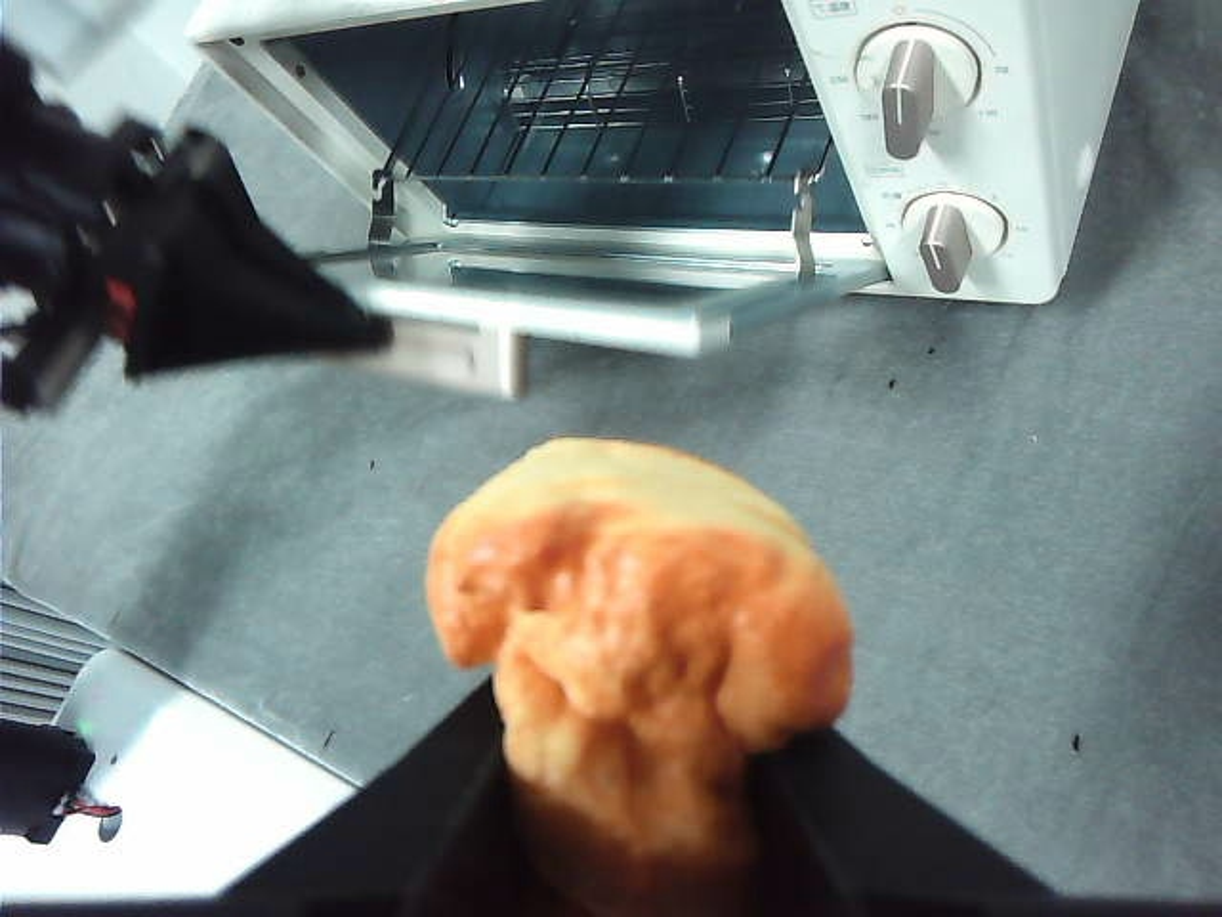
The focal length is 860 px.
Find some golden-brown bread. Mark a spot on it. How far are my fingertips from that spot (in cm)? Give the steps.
Where the fingertips would meet: at (633, 662), depth ≈ 12.3 cm
Golden-brown bread: at (659, 619), depth ≈ 7.8 cm
Forward = object depth − fingertip depth = 7.8 − 12.3 = -4.5 cm
Right of the fingertips ≈ 0.2 cm
Down from the fingertips ≈ -1.5 cm
Total distance = √(forward² + right² + down²) = √((-4.5)² + 0.2² + (-1.5)²) = 4.7 cm
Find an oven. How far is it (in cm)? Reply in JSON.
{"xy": [837, 106], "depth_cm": 27.9}
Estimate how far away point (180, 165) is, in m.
0.311
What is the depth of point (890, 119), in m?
0.251
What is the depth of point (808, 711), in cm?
8.2
